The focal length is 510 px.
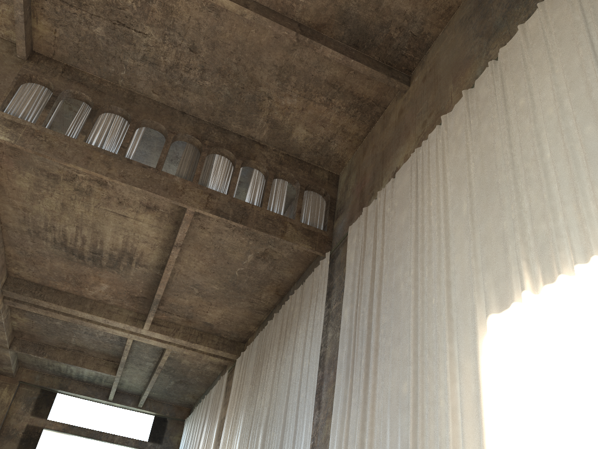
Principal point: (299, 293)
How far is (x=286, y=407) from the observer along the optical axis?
38.6 feet

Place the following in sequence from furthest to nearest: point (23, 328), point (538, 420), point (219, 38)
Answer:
point (23, 328)
point (219, 38)
point (538, 420)

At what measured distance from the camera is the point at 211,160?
13.0 m

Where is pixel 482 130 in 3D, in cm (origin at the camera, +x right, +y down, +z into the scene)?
(266, -237, 743)

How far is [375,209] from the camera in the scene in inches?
405

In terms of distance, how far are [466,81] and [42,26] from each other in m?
9.22

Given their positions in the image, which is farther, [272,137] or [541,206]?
[272,137]

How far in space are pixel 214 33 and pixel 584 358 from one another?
9.93 meters

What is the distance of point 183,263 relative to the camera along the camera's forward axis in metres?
14.8

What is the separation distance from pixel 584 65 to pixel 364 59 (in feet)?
19.6

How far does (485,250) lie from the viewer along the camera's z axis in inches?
252

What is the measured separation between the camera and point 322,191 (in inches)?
541

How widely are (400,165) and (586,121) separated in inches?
197

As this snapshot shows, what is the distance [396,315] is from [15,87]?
9842 millimetres

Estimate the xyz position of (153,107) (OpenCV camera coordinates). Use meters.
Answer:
(-3.56, -4.58, 12.60)

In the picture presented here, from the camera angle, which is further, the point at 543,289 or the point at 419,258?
the point at 419,258

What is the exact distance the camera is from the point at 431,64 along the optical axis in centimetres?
1038

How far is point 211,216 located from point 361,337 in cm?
491

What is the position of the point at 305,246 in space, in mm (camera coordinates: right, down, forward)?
(164, -1158, 12507)

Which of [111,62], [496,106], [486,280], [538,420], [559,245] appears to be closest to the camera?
[538,420]

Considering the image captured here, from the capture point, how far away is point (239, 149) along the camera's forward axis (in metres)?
13.1

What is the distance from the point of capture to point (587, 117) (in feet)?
18.0

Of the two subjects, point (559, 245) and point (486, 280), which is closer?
point (559, 245)
